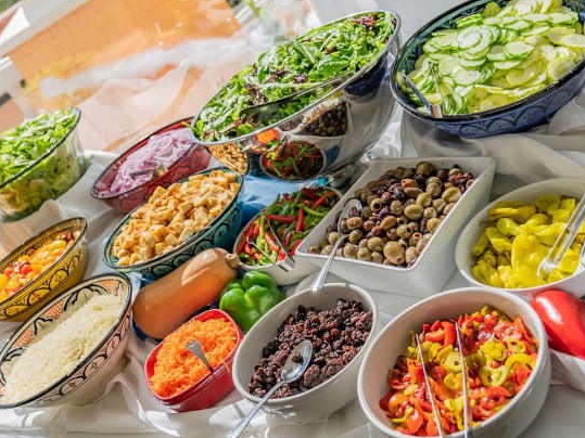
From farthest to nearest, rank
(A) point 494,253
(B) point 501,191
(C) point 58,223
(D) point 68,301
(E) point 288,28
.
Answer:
(E) point 288,28 → (C) point 58,223 → (D) point 68,301 → (B) point 501,191 → (A) point 494,253

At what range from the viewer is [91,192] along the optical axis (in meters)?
2.04

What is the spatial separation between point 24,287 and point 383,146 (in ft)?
3.37

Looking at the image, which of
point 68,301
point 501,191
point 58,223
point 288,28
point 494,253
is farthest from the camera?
point 288,28

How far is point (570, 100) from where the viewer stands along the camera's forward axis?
4.01 feet

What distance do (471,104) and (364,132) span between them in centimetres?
26

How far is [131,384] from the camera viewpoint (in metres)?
1.40

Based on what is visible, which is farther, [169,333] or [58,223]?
[58,223]

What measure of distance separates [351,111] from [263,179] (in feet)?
0.95

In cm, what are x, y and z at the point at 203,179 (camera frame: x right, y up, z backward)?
(-24, 11, -174)

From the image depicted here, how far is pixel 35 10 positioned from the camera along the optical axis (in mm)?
3753

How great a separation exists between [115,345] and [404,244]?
0.67 metres

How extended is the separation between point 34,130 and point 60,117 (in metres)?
0.10

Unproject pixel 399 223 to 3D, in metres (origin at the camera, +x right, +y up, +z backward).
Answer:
(0.20, -0.01, -1.21)

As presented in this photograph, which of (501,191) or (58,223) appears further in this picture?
(58,223)

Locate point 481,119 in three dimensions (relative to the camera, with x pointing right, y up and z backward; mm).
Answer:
(339, 179, -1185)

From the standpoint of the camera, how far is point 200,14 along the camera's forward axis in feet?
13.8

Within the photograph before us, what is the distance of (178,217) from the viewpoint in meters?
1.59

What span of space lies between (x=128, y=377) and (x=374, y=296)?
60cm

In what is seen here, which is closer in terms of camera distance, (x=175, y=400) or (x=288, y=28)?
(x=175, y=400)

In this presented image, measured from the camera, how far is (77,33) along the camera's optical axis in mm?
3951

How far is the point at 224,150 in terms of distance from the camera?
4.63 feet

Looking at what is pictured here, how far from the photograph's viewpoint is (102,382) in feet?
4.64
